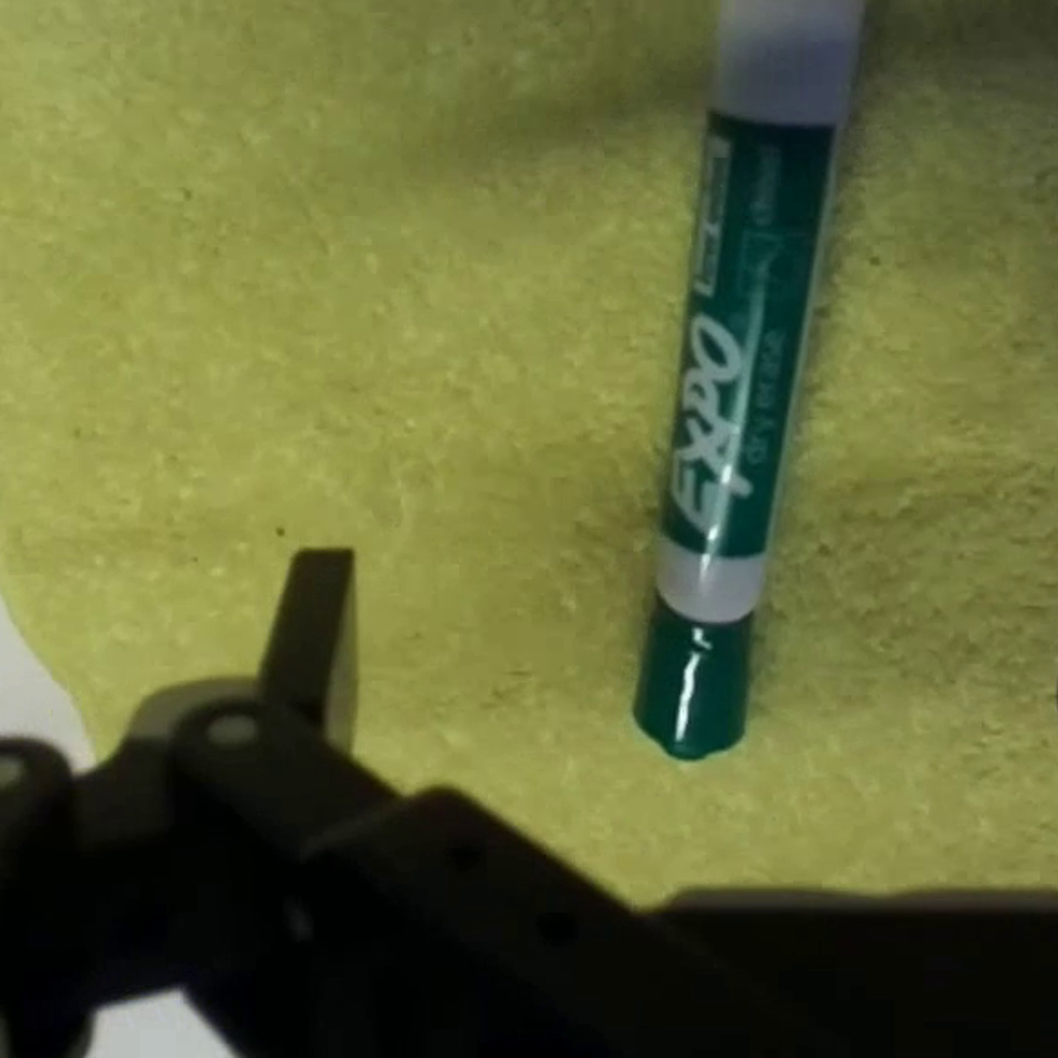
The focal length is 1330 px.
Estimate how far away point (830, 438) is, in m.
0.206
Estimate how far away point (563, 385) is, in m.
0.213
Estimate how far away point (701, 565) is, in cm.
20.7
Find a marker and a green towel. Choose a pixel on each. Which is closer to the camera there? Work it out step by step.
Marker: at (786, 17), depth ≈ 17.8 cm
Green towel: at (229, 26), depth ≈ 20.3 cm
Comparison: 17.8 < 20.3
Answer: marker
